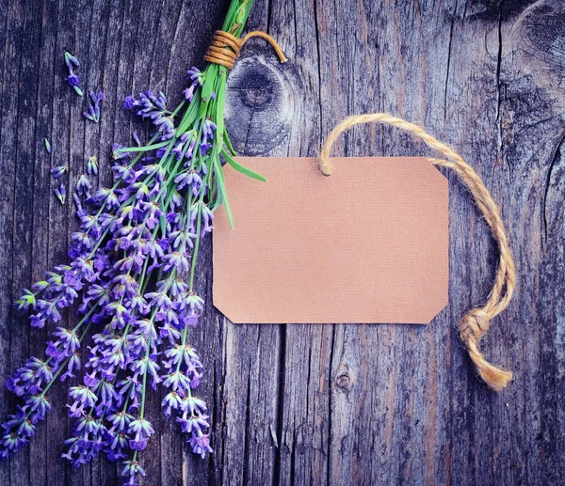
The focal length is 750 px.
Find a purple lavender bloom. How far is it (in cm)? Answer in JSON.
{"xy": [72, 74], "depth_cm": 25.9}
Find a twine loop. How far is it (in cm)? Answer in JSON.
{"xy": [492, 218], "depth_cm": 26.2}
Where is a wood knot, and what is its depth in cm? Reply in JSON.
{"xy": [258, 106], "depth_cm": 26.2}
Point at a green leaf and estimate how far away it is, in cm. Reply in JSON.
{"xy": [223, 191], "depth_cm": 24.4}
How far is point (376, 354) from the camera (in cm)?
26.5
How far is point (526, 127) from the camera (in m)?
0.265
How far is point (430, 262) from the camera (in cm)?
26.1
